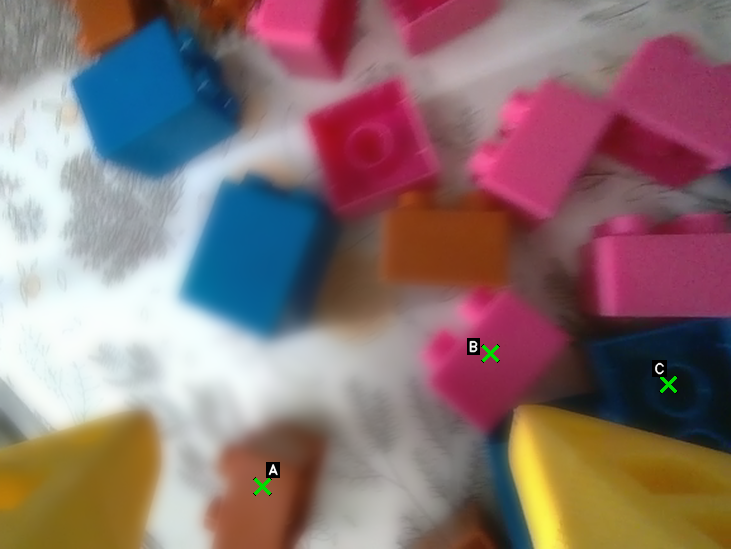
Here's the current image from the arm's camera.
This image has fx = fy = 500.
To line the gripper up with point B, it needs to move 39mm to the right.
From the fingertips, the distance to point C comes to 89mm.
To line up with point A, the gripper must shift left.
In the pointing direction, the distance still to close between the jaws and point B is 29mm.
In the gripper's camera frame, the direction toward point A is down.
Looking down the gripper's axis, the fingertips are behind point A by 24mm.
